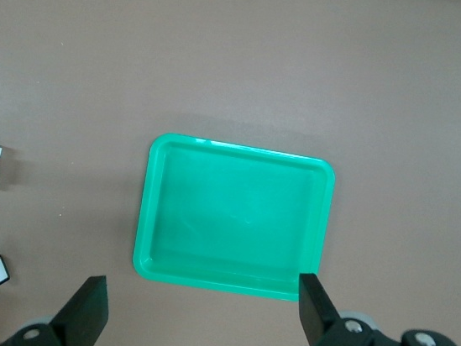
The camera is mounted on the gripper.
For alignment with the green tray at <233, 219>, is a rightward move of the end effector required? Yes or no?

Yes

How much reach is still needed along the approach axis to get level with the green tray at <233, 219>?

17.1 in

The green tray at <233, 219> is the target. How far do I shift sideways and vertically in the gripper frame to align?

Right: 1.2 in, down: 3.9 in

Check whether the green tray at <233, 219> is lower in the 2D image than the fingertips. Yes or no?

No

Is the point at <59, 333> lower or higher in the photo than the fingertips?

Lower

